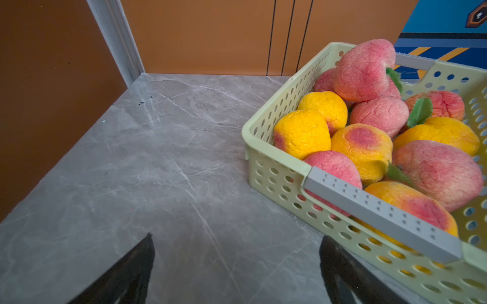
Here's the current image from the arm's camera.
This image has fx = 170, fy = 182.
[INFO] the pale green basket at (425,273) from fingertips, gripper axes: 0.13 m right; 0.04 m down; 0.01 m forward
